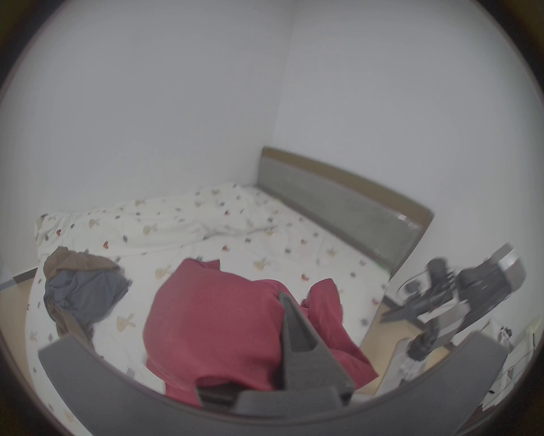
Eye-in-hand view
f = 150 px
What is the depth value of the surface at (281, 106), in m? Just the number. 1.28
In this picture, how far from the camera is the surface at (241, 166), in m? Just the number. 1.36
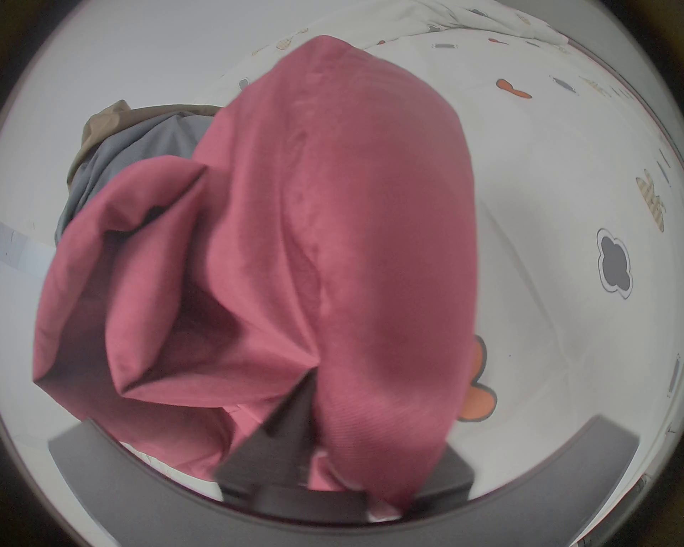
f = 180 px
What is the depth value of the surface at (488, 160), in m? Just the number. 0.10
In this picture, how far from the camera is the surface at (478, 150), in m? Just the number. 0.10
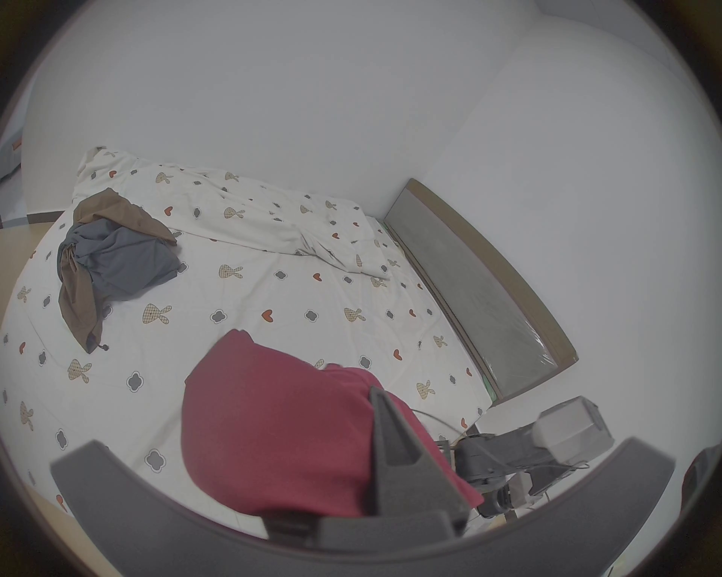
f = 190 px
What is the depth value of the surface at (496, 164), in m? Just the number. 0.93
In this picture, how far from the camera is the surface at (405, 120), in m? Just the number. 0.97
